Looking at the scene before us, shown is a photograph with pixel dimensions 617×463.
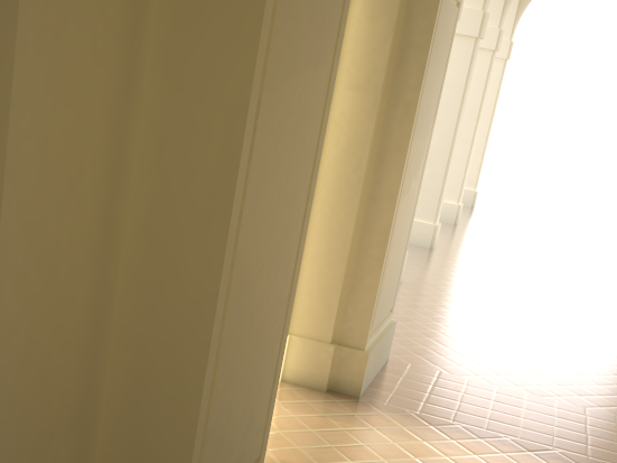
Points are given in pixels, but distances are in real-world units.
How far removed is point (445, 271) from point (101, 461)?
1165 centimetres

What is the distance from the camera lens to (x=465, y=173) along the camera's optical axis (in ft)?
69.2

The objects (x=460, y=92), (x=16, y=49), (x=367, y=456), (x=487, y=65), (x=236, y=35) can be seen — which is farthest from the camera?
(x=487, y=65)

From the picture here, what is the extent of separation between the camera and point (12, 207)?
129 inches

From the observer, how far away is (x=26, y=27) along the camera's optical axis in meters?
3.16

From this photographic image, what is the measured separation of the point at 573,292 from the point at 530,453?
8.32 metres

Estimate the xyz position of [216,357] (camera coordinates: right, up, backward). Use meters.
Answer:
(-0.41, -0.55, -4.31)

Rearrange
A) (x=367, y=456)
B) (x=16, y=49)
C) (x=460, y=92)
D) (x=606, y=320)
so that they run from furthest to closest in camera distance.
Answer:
(x=460, y=92) > (x=606, y=320) > (x=367, y=456) > (x=16, y=49)

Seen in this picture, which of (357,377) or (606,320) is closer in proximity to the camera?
(357,377)

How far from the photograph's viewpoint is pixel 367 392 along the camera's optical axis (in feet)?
29.1

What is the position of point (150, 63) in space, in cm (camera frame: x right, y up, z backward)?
(-63, 66, -408)

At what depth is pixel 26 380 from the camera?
357 centimetres

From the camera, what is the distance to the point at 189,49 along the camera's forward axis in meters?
4.03

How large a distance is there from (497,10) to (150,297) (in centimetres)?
1756

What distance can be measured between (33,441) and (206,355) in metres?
0.82

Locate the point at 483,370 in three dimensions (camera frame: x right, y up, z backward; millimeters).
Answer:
(1855, -1469, -10326)

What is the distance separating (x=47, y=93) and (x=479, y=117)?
59.6 feet

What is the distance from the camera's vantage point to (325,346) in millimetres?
8611

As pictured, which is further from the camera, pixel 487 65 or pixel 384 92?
pixel 487 65

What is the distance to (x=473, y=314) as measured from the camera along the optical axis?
42.4 feet

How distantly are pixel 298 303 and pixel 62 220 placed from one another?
5.16 m

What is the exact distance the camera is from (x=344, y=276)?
8.55m

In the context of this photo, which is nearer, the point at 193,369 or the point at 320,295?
the point at 193,369
